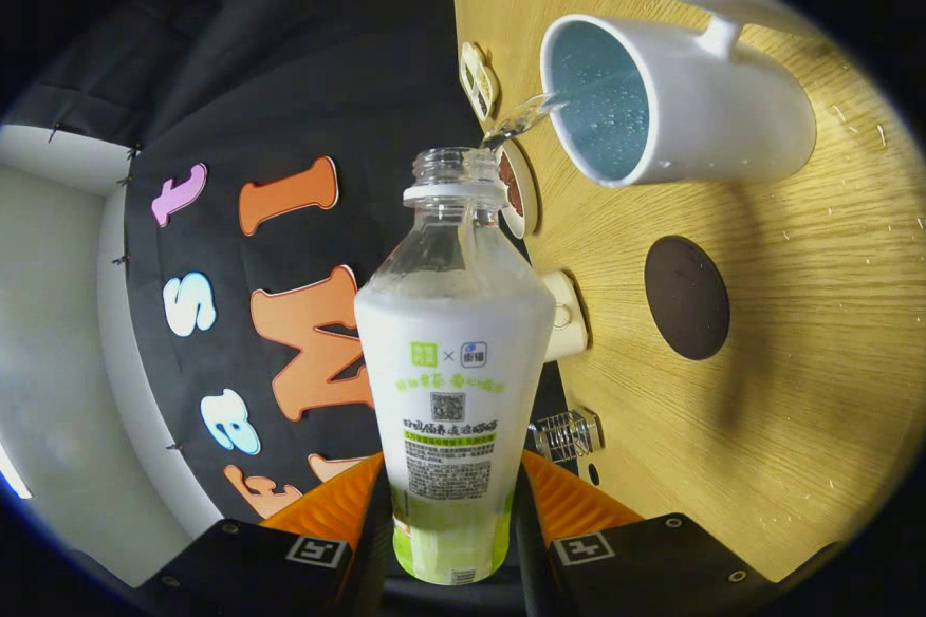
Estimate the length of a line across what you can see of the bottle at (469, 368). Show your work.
True size ≈ 5.0 cm
Opposite edges: (361, 347), (537, 382)
Size in the image = √((537 − 361)² + (382 − 347)²) = 179 px
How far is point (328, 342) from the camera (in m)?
0.72
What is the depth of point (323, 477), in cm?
75.6
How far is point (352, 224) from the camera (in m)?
0.72
